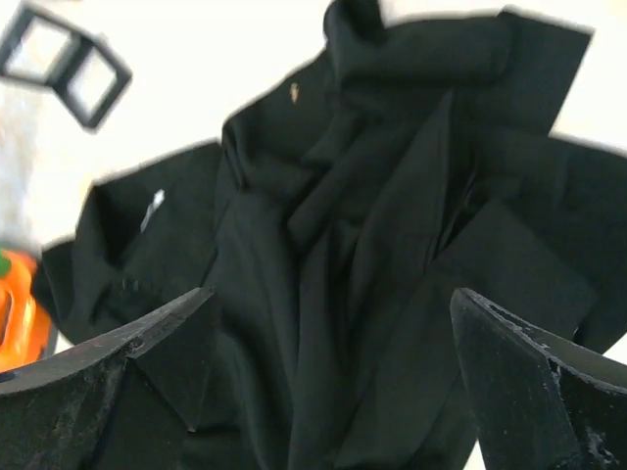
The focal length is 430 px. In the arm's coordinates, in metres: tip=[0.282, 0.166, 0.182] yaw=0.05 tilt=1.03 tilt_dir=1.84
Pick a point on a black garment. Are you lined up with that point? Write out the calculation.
Black garment: at (386, 190)
Going straight down, the gripper lands at: (404, 294)
Offset right in the picture ≈ -0.007 m
Offset up in the picture ≈ 0.064 m
Picture right, in the arm's axes = (cos(yaw), sin(yaw)) = (cos(0.05), sin(0.05)) = (0.999, 0.050)
Picture up, in the arm's axes = (-sin(yaw), cos(yaw)) = (-0.050, 0.999)
Move = offset right × picture right + offset up × picture up = -0.007 × (0.999, 0.050) + 0.064 × (-0.050, 0.999) = (-0.010, 0.064) m
Target = tip + move = (0.282, 0.166) + (-0.010, 0.064) = (0.272, 0.230) m
Length of the move = √((-0.010)² + 0.064²) = 0.065 m
Lined up (within 0.02 m)? 0.065 ≥ 0.02, so no
